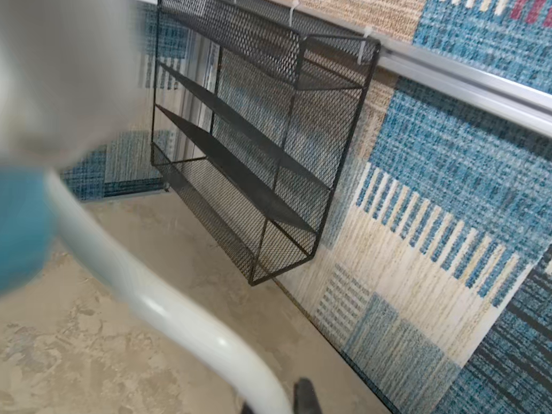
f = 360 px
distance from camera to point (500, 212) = 38 cm
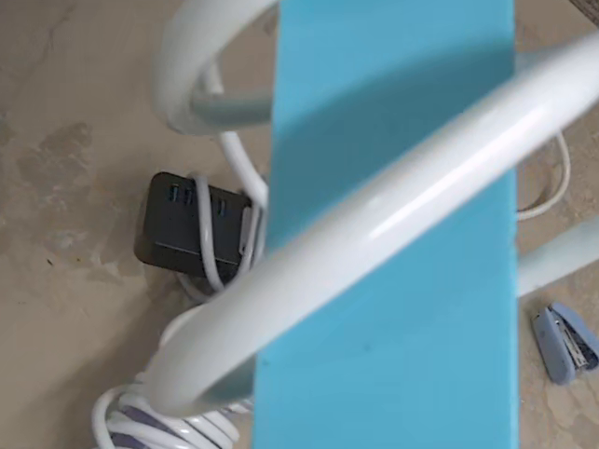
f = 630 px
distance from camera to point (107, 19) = 54 cm
